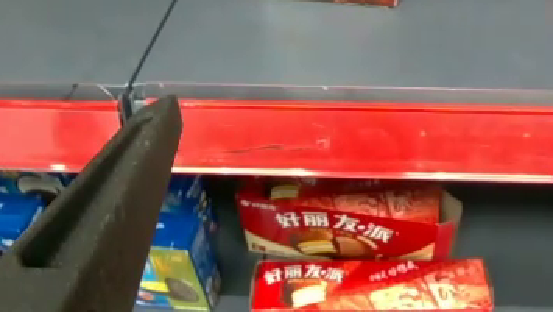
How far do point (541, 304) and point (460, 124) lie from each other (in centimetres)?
40.1

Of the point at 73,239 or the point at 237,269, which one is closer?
the point at 73,239

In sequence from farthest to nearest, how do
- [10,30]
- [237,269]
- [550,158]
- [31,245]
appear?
1. [237,269]
2. [10,30]
3. [550,158]
4. [31,245]

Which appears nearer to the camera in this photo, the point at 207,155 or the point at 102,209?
the point at 102,209

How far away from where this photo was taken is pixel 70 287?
77 millimetres

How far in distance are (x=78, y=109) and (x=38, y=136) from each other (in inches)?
1.30

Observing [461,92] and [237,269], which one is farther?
[237,269]

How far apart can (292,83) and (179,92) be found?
63 millimetres

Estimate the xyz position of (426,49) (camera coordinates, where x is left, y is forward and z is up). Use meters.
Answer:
(-0.088, 0.285, 0.062)

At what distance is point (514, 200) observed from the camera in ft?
2.06

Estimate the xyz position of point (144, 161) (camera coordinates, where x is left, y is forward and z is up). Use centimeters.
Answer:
(2.5, 10.4, -0.1)

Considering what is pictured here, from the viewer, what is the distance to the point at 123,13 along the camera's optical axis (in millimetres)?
345

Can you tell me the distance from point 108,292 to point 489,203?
623mm

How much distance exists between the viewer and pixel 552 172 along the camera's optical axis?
258mm

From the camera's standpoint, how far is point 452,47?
0.929 ft

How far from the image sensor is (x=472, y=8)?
0.31 metres

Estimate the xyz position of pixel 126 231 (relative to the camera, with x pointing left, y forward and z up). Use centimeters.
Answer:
(2.6, 9.6, -1.3)

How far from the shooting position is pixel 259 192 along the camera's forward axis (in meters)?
0.57

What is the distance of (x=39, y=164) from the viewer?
31.3 centimetres

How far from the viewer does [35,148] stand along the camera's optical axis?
31.0 cm

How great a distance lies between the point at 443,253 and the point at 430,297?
4.31 inches

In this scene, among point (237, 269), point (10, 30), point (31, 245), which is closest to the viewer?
point (31, 245)

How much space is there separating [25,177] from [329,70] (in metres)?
0.42
